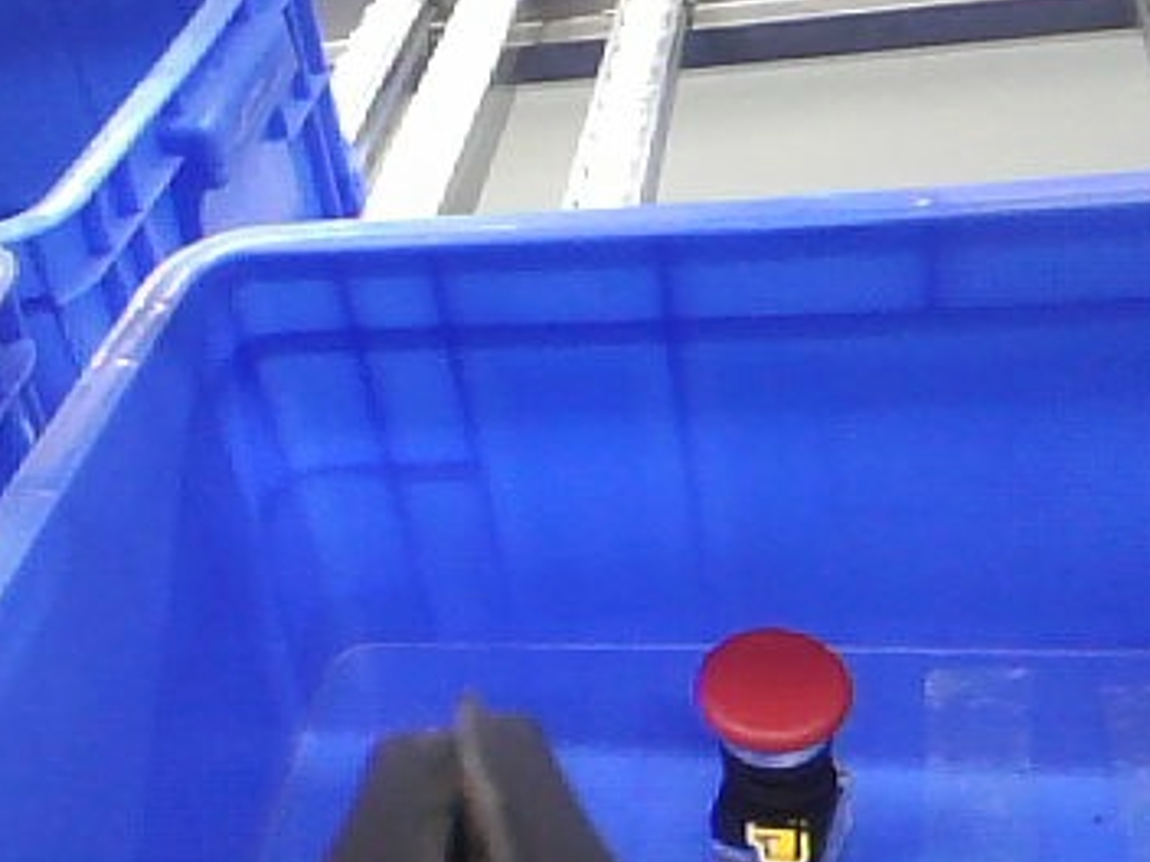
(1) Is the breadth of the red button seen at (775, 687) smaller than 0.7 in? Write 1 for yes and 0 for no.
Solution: 0
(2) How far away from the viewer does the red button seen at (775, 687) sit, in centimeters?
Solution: Around 41.0 cm.
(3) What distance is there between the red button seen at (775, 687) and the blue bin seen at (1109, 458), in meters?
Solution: Looks like 0.121 m.
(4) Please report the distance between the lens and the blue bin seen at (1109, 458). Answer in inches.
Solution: 17.6 in, roughly.
